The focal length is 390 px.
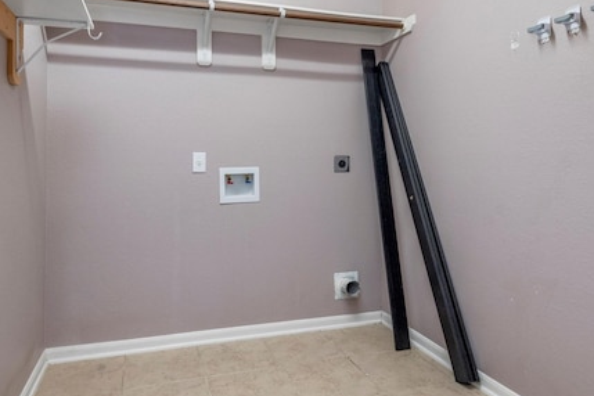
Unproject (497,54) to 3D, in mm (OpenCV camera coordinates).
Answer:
(880, -637, 1694)

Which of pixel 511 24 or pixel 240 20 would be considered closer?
pixel 511 24

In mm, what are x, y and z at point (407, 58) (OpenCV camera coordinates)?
(657, -838, 2270)

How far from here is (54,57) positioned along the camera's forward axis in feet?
6.24

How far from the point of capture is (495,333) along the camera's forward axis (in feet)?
6.04

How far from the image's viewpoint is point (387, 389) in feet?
6.25

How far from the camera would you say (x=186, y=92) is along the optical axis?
2136 millimetres

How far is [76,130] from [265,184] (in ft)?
3.54

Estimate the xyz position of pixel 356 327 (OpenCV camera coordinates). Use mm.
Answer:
(369, 808, 2579)

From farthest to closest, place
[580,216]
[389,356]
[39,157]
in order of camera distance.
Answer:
[389,356], [39,157], [580,216]

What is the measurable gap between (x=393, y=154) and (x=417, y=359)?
115 centimetres

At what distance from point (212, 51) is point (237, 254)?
1200mm

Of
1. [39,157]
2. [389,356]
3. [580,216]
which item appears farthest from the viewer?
[389,356]

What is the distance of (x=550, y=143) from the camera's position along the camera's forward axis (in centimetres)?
151

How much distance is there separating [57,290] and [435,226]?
204 centimetres

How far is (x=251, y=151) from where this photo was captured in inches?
89.9

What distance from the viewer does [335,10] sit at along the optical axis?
2417mm

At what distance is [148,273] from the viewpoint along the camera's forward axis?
7.13 ft

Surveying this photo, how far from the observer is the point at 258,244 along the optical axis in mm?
2360

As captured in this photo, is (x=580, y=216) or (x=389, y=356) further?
(x=389, y=356)

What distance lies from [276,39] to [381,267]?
162cm

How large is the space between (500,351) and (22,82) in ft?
7.78

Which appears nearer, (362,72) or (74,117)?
(74,117)
